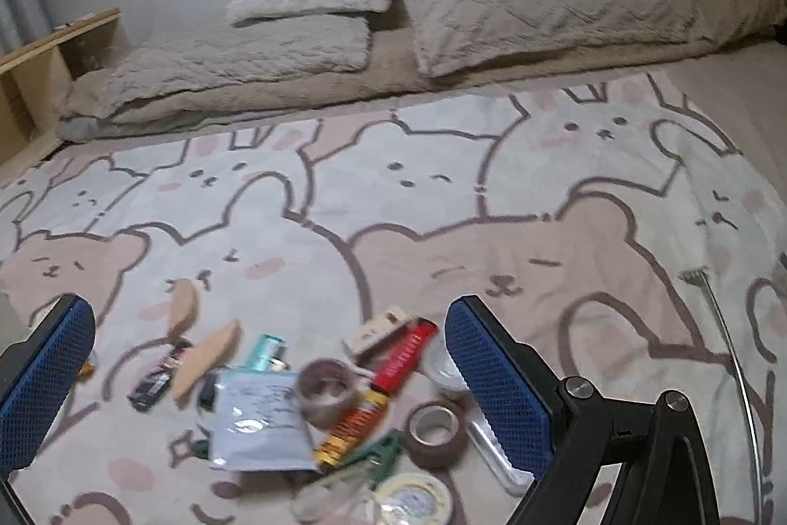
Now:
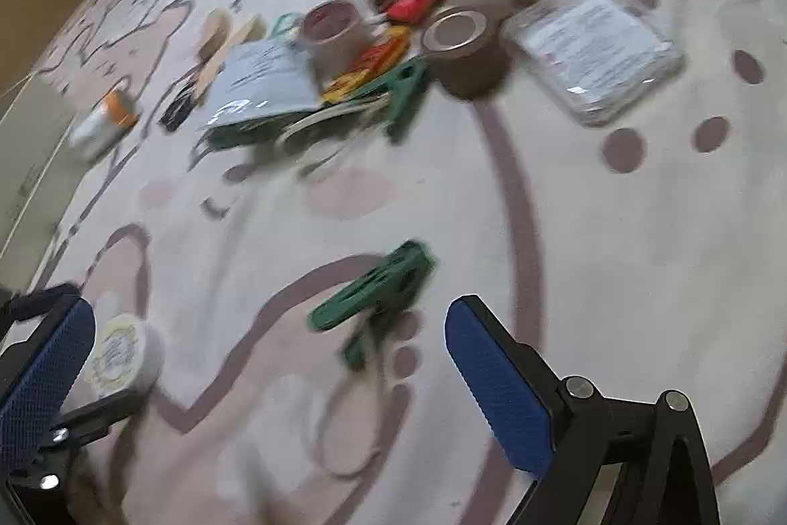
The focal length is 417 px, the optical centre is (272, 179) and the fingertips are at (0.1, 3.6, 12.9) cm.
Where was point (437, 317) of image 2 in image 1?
out of view
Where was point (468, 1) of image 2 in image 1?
[444, 394]
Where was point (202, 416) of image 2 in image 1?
out of view
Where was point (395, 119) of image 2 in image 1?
[376, 479]
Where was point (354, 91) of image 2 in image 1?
[344, 457]
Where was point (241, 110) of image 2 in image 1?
[248, 458]
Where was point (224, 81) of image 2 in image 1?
[225, 415]
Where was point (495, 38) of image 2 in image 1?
[461, 430]
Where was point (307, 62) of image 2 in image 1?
[301, 416]
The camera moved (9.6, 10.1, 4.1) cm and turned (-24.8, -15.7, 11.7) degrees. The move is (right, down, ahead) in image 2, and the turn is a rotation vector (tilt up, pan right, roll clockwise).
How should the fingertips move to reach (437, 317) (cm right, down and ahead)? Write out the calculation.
Match in image 1: out of view, so can't triangulate
Estimated depth ≈ 13.3 cm
Right of the camera ≈ 5.8 cm
Down from the camera ≈ 4.9 cm
From the fingertips = (right, down, depth) − fingertips = (5.8, 4.9, 13.3) − (0.1, 3.6, 12.9) = (5.7, 1.3, 0.4) cm
Between the fingers? no
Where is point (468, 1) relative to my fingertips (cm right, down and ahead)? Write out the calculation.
Match in image 1: (444, 394)
Lens distortion: too large to triangulate
Estimated depth ≈ 18.4 cm
Right of the camera ≈ 10.2 cm
Down from the camera ≈ -9.2 cm
From the fingertips = (right, down, depth) − fingertips = (10.2, -9.2, 18.4) − (0.1, 3.6, 12.9) = (10.1, -12.8, 5.5) cm
Between the fingers? no
